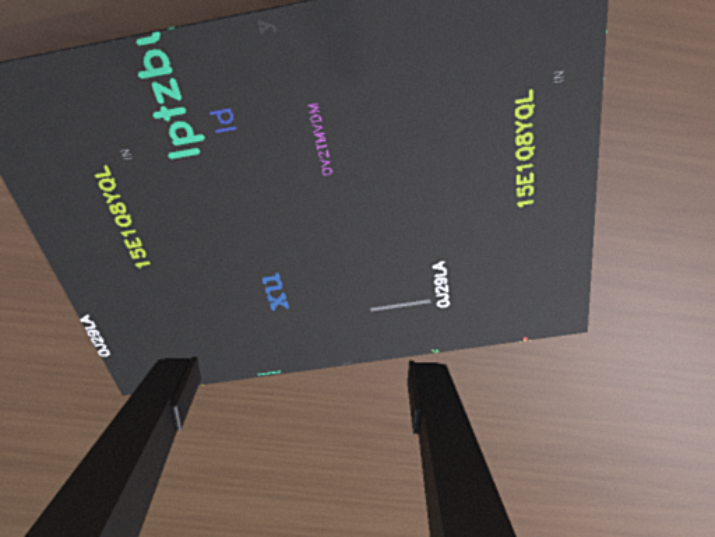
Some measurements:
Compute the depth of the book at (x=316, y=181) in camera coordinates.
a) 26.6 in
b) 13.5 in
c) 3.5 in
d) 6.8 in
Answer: d
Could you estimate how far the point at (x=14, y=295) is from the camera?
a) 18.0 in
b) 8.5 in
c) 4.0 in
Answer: b
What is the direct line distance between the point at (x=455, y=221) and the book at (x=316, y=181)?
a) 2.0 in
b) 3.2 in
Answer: a
